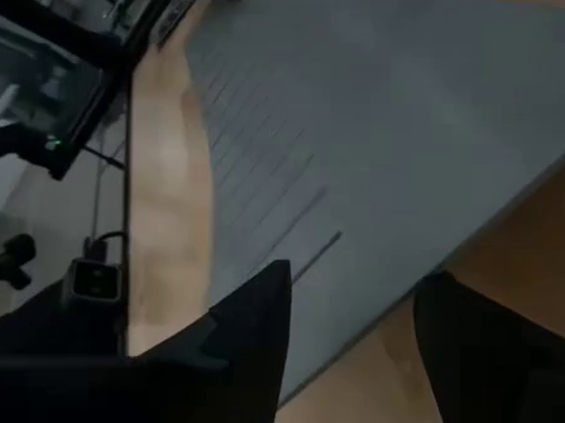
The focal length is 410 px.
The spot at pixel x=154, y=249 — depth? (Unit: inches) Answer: 16.8 in
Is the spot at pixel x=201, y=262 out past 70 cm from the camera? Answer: no
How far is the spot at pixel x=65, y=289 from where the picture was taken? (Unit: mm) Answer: 407 mm
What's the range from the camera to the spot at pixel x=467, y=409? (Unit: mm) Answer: 73 mm
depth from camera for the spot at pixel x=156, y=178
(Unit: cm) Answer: 48.8 cm
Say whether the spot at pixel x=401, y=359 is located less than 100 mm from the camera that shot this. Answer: no
